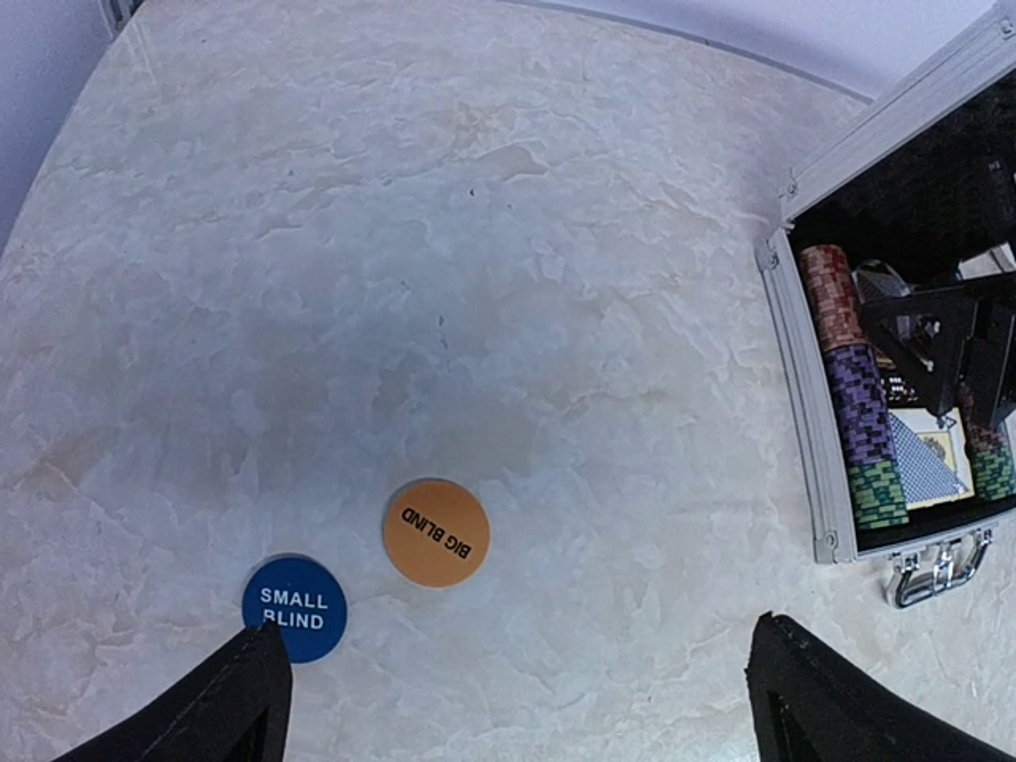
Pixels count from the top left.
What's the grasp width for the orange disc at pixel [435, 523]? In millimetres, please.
48 millimetres.
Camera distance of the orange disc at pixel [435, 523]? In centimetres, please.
25.0 centimetres.
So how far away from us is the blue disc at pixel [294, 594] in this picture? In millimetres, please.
226 millimetres.
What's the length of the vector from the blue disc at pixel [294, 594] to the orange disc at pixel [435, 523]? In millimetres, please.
73 millimetres.
